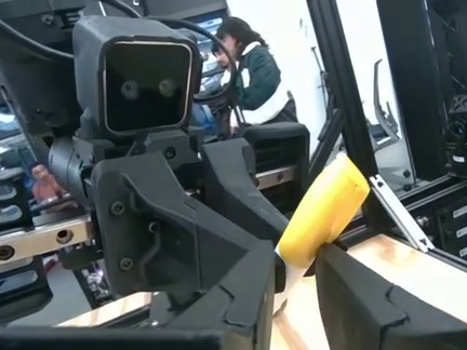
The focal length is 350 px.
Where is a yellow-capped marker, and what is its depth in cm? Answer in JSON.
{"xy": [333, 199], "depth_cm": 9.2}
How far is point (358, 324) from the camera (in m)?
0.071
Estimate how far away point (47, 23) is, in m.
0.185
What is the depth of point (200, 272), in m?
0.127
